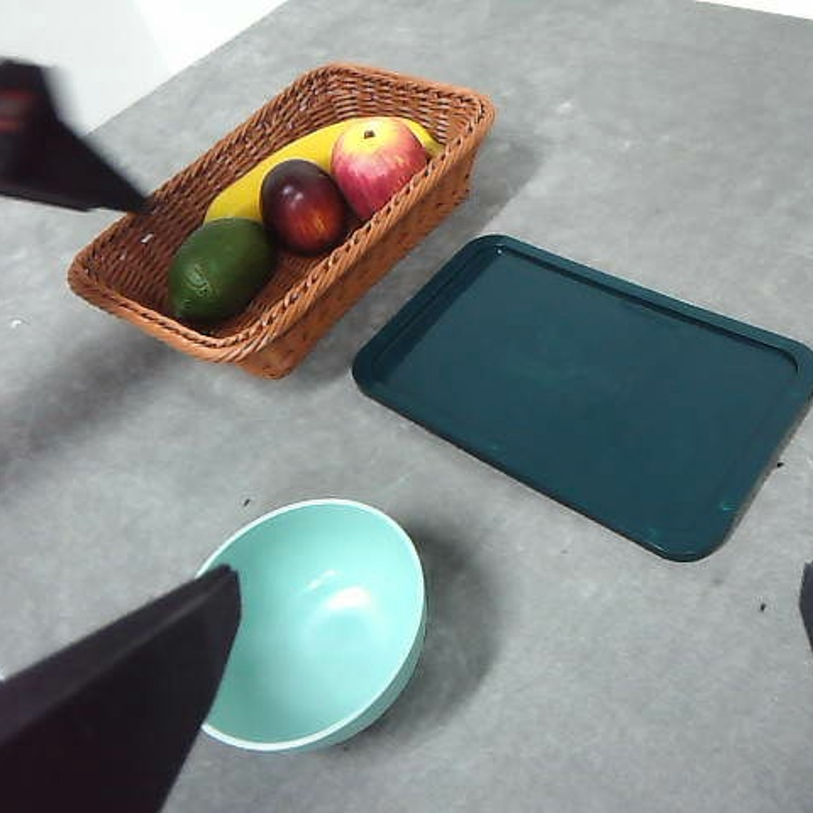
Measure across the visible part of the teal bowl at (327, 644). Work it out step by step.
True span ≈ 12.0 cm
Edges: (310, 502), (316, 747)
Span in pixels = sqrt((316 - 310)^2 + (747 - 502)^2) = 245 px
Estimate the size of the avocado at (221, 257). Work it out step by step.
True span ≈ 6.9 cm
Edges: (221, 219), (221, 319)
Span in pixels = 319 - 219 = 100 px
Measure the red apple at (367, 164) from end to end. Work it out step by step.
True span ≈ 6.2 cm
Edges: (342, 190), (405, 126)
Span in pixels = sqrt((405 - 342)^2 + (190 - 126)^2) = 90 px
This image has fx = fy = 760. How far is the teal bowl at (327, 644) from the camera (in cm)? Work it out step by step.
Depth = focal length * true span / span in pixels = 760 * 12.0 / 245 = 37.2 cm
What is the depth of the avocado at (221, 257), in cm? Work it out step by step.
Depth = focal length * true span / span in pixels = 760 * 6.9 / 100 = 52.4 cm
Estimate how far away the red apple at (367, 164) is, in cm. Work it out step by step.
Depth = focal length * true span / span in pixels = 760 * 6.2 / 90 = 52.4 cm
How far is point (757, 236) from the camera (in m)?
0.537
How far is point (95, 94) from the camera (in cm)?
76.8
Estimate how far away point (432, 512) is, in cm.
43.9
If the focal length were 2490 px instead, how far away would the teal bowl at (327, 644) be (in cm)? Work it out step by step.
Depth = focal length * true span / span in pixels = 2490 * 12.0 / 245 = 122.0 cm
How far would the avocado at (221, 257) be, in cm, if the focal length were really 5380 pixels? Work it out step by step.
Depth = focal length * true span / span in pixels = 5380 * 6.9 / 100 = 371.2 cm
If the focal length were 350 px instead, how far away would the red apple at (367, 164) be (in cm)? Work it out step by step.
Depth = focal length * true span / span in pixels = 350 * 6.2 / 90 = 24.1 cm
